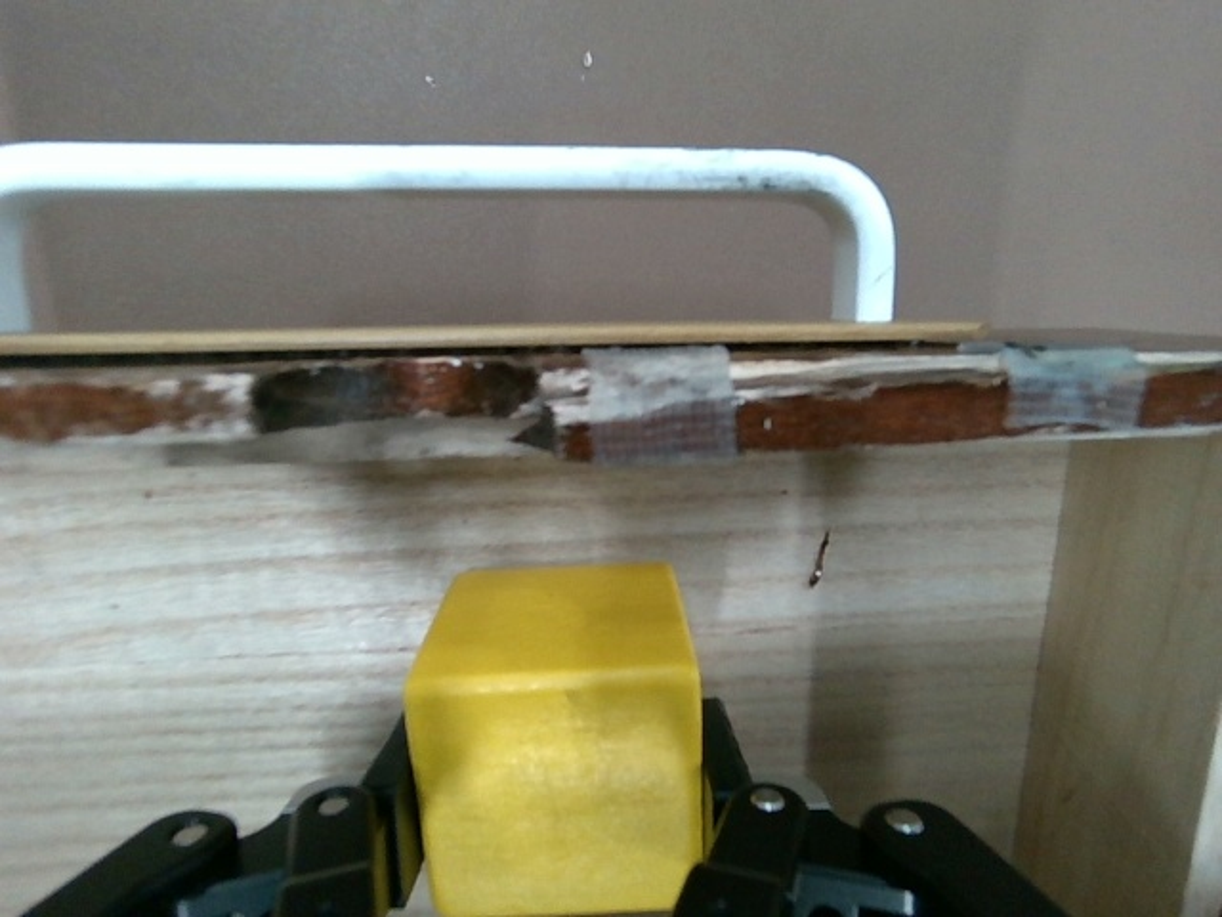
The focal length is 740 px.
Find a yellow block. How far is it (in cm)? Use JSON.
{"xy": [554, 736], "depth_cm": 12.8}
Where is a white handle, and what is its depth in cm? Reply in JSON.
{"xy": [440, 176], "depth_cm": 12.3}
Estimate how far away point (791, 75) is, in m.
0.261
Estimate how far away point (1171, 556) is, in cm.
15.4
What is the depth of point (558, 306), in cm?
27.4
